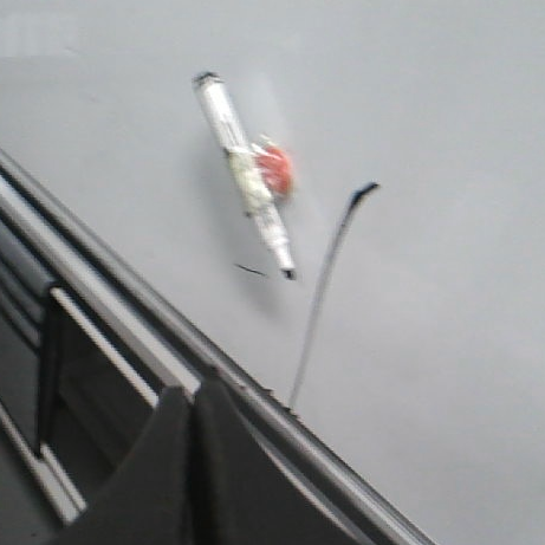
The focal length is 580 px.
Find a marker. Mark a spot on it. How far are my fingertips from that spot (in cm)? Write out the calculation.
Where the fingertips would meet: pixel (199, 427), depth ≈ 11.7 cm
Marker: pixel (216, 104), depth ≈ 33.5 cm
Forward = object depth - fingertip depth = 33.5 - 11.7 = 21.8 cm
Right of the fingertips ≈ 1.1 cm
Down from the fingertips ≈ -12.8 cm
Total distance = √(forward² + right² + down²) = √(21.8² + 1.1² + (-12.8)²) = 25.3 cm
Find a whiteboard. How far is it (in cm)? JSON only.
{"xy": [434, 99], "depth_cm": 25.9}
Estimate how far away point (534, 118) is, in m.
0.230
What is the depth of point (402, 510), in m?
0.328
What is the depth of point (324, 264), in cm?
33.0
